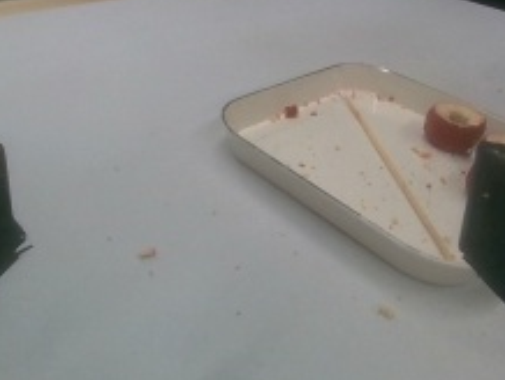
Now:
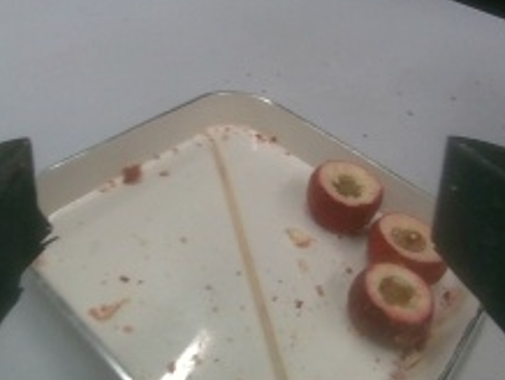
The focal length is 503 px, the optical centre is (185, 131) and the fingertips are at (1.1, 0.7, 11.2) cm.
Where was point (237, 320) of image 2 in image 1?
[386, 190]
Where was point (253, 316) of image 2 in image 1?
[397, 189]
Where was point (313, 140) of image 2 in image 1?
[424, 94]
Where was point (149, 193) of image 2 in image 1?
[306, 124]
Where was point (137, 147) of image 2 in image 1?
[291, 96]
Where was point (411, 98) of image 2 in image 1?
[499, 81]
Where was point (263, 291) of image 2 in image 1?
[402, 177]
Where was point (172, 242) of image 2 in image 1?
[330, 149]
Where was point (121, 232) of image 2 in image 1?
[292, 142]
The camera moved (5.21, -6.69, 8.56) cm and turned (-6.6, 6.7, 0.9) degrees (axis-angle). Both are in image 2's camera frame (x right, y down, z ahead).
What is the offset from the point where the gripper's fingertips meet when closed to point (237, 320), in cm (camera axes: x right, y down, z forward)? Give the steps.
Match in image 1: (386, 190)
Lens distortion: small
Without the rotation = (386, 190) rotated by (6.6, -6.7, -0.9) degrees = (320, 128)
Shift in y = 128 - 320 = -192 px
Pixels from centre = 128 - 131 = -3 px
Depth = (focal length × move down - pixels from centre × move ahead) / shift = (503 × (-6.69) - (-3) × 8.56) / (-192) = (-3365.07 - (-25.68)) / (-192) = -3339.39 / (-192) = 17.4 cm
Right of the camera = (x - centre x) × depth / focal length = (237 - 185) × 17.4 / 503 = 1.8 cm
Down from the camera = (y - centre y) × depth / focal length = (320 - 131) × 17.4 / 503 = 6.5 cm
From the fingertips = (right, down, depth) - fingertips = (1.8, 6.5, 17.4) - (1.1, 0.7, 11.2) = (0.7, 5.8, 6.2) cm
Between the fingers? no
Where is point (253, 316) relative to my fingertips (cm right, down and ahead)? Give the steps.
Match in image 1: (397, 189)
Lens distortion: small
Without the rotation = (397, 189) rotated by (6.6, -6.7, -0.9) degrees = (330, 127)
Shift in y = 127 - 316 = -189 px
Pixels from centre = 127 - 131 = -4 px
Depth = (focal length × move down - pixels from centre × move ahead) / shift = (503 × (-6.69) - (-4) × 8.56) / (-189) = (-3365.07 - (-34.24)) / (-189) = -3330.83 / (-189) = 17.6 cm
Right of the camera = (x - centre x) × depth / focal length = (253 - 185) × 17.6 / 503 = 2.4 cm
Down from the camera = (y - centre y) × depth / focal length = (316 - 131) × 17.6 / 503 = 6.5 cm
From the fingertips = (right, down, depth) - fingertips = (2.4, 6.5, 17.6) - (1.1, 0.7, 11.2) = (1.3, 5.8, 6.4) cm
Between the fingers? no
